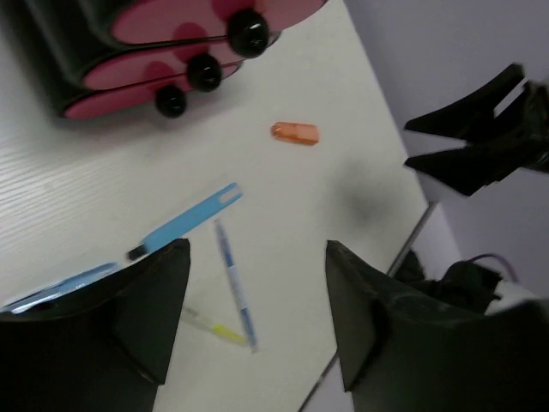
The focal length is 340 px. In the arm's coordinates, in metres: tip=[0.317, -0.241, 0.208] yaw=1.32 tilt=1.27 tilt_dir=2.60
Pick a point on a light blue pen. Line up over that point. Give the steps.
Light blue pen: pixel (235, 282)
Where the gripper would land: (110, 273)
Error right in the picture: about 0.132 m
Error up in the picture: about -0.002 m
Picture right, in the arm's axes = (cos(yaw), sin(yaw)) = (cos(1.32), sin(1.32)) = (0.248, 0.969)
Picture up, in the arm's axes = (-sin(yaw), cos(yaw)) = (-0.969, 0.248)
Move = error right * picture right + error up * picture up = 0.132 * (0.248, 0.969) + (-0.002) * (-0.969, 0.248) = (0.035, 0.127) m
Goal = tip + move = (0.317, -0.241) + (0.035, 0.127) = (0.352, -0.114) m
Length of the move = sqrt(0.035^2 + 0.127^2) = 0.132 m
Lined up to begin with (within 0.02 m)? 0.132 >= 0.02, so no
